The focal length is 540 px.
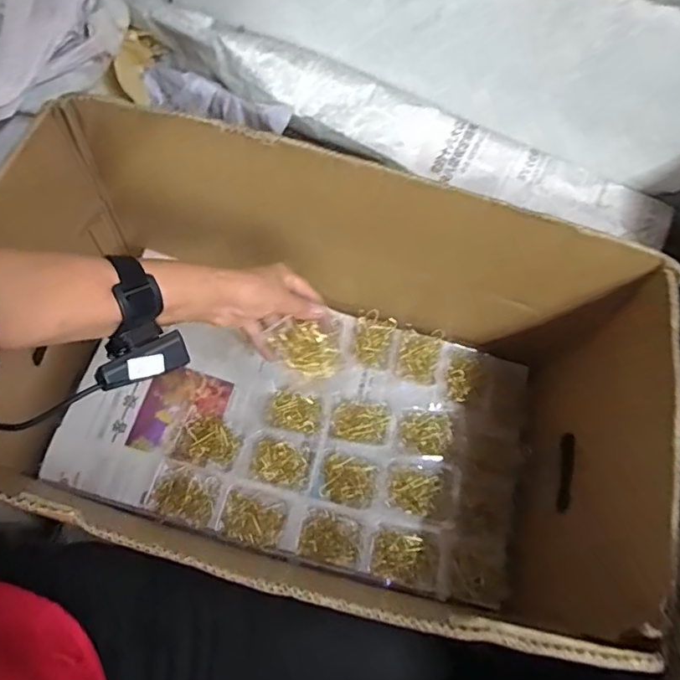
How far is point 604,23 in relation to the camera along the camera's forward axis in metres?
0.455

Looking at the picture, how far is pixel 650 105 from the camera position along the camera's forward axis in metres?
0.509

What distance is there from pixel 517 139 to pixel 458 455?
37.9 centimetres

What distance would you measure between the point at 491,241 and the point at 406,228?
87 millimetres

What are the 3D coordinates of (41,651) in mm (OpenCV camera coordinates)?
(-216, 224, 394)

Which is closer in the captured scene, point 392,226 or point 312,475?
point 392,226

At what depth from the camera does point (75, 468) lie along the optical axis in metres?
0.622

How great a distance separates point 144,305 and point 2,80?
238 mm

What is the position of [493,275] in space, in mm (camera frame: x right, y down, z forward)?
(168, -72, 595)

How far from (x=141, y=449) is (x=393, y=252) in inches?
14.87

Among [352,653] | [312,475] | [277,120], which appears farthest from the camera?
[312,475]

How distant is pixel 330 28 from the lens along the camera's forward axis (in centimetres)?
55.5

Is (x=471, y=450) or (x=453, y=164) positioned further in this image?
(x=471, y=450)

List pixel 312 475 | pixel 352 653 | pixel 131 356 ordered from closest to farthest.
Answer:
pixel 131 356
pixel 352 653
pixel 312 475

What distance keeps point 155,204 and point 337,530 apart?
43.4 centimetres

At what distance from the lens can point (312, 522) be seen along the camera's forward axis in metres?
0.644

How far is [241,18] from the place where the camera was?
0.577 m

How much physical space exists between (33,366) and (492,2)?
59.9cm

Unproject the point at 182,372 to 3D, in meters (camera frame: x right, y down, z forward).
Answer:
(-0.199, 0.040, 0.674)

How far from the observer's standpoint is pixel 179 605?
18.01 inches

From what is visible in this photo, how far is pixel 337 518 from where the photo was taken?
652 mm

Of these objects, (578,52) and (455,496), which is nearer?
(578,52)

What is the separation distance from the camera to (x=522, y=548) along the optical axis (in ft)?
2.208
